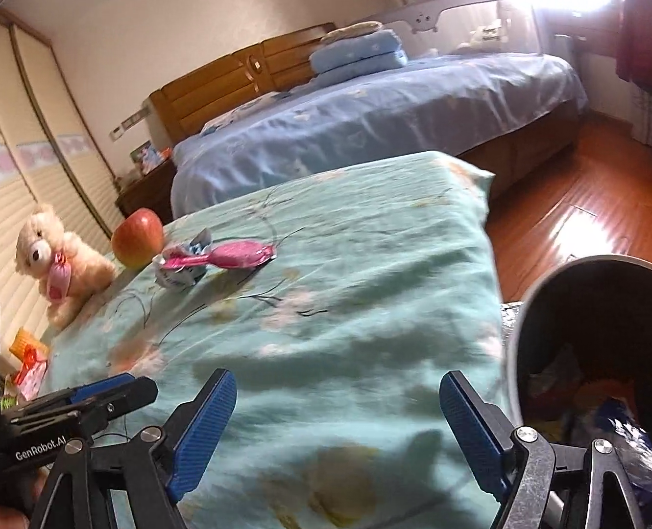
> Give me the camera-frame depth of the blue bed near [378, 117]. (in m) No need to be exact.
~0.60m
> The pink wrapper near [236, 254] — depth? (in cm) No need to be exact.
~26cm
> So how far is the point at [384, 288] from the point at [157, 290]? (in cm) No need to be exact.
~28cm
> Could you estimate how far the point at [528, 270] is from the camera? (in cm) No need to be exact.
~72cm
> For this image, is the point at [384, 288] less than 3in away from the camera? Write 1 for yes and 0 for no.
0
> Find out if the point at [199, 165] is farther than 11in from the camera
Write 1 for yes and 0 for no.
1
